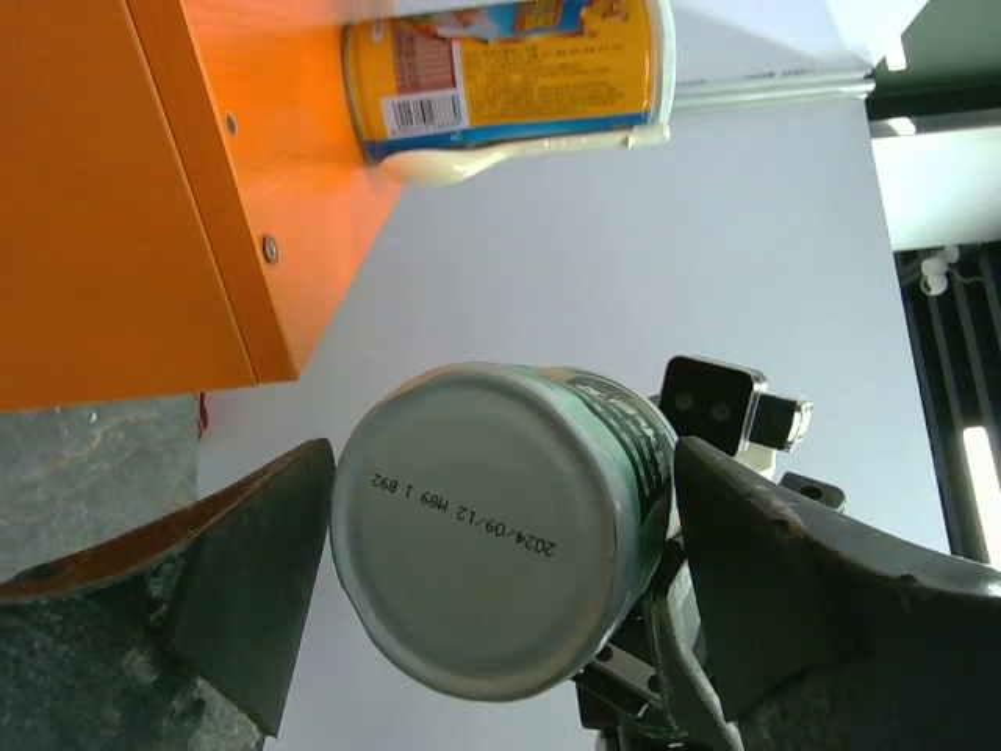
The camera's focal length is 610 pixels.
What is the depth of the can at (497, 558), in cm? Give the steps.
True size ≈ 6.4 cm
Opposite edges: (486, 700), (512, 367)
Size in the image = √((512 − 486)² + (700 − 367)²) = 334 px
Distance from the camera = focal length × true size ÷ size in the image = 610 × 6.4 ÷ 334 = 11.7 cm
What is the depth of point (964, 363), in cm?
234.6
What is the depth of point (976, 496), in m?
2.07
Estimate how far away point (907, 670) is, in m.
0.06
